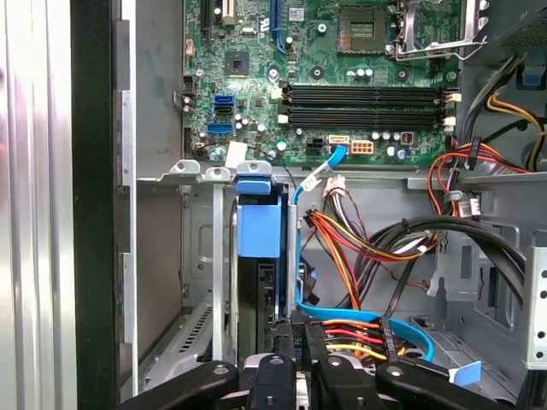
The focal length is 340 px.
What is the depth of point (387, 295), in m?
0.321
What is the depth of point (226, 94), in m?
0.305
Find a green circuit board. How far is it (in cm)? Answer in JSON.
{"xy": [231, 59], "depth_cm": 30.3}
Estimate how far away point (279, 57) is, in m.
0.302
